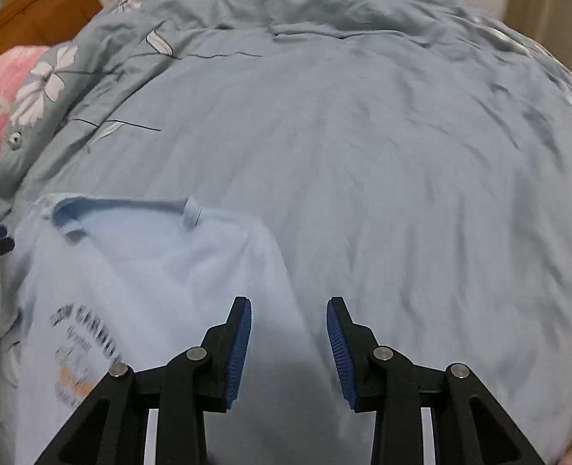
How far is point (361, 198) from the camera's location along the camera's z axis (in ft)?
0.673

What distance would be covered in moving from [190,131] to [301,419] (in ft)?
0.978

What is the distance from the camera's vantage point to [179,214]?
0.678 feet

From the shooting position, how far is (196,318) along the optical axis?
0.170 metres

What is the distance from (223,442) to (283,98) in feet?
1.102

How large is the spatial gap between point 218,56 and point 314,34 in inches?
6.49

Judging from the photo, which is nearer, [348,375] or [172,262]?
[348,375]

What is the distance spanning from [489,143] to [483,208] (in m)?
0.094

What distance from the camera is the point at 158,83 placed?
33.6cm

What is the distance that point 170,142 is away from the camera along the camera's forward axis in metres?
0.272

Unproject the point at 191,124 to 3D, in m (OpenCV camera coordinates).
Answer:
(-0.112, -0.128, 0.281)

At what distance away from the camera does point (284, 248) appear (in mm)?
196

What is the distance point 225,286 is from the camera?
0.182 meters

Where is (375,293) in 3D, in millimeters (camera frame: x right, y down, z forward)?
(62, 42, 169)

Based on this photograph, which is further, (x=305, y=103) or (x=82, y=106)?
(x=82, y=106)

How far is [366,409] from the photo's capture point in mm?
64

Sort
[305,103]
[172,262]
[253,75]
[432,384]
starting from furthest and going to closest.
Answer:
[253,75] → [305,103] → [172,262] → [432,384]

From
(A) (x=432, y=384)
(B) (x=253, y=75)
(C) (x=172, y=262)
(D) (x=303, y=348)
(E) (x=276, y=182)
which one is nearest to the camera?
(A) (x=432, y=384)

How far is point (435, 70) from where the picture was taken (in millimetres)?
266

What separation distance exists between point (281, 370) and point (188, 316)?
74mm

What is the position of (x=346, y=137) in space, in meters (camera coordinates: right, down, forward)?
(0.058, -0.091, 0.236)

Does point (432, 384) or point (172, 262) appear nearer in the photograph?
point (432, 384)

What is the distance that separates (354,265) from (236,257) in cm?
8.5
